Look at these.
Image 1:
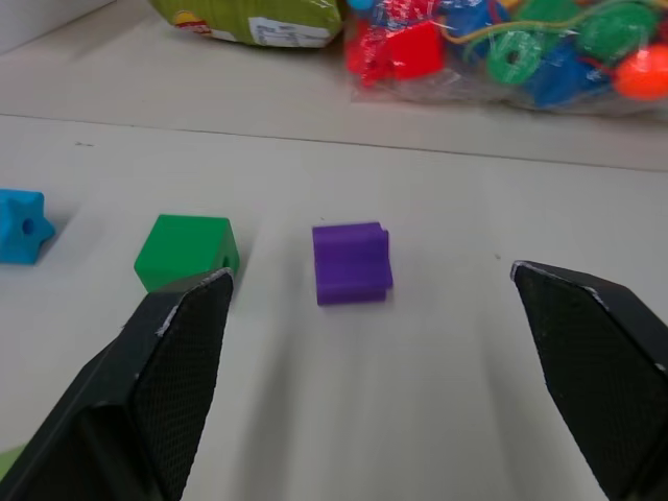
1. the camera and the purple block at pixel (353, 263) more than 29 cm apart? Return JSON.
{"result": false}
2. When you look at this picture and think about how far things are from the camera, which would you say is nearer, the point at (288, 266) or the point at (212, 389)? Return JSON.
{"result": "point at (212, 389)"}
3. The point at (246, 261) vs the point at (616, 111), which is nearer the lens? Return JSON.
{"result": "point at (246, 261)"}
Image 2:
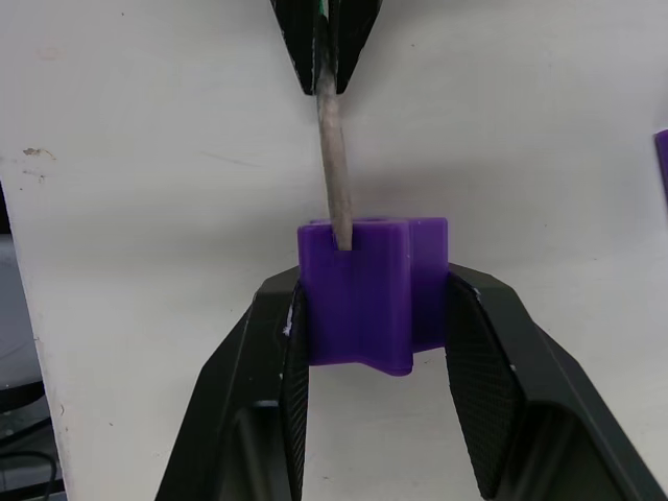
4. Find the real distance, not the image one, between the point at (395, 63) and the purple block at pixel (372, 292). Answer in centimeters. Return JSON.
{"result_cm": 6}
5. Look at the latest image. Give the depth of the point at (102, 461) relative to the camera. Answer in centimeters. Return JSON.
{"result_cm": 10}
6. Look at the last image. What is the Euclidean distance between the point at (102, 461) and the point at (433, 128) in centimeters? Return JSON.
{"result_cm": 12}
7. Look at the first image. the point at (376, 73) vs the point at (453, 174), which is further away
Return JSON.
{"result": "point at (376, 73)"}
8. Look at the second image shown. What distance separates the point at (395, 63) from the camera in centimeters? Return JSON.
{"result_cm": 11}
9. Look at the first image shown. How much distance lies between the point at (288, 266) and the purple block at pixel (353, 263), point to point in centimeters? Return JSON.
{"result_cm": 3}
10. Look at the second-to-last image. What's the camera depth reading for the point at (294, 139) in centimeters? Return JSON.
{"result_cm": 25}
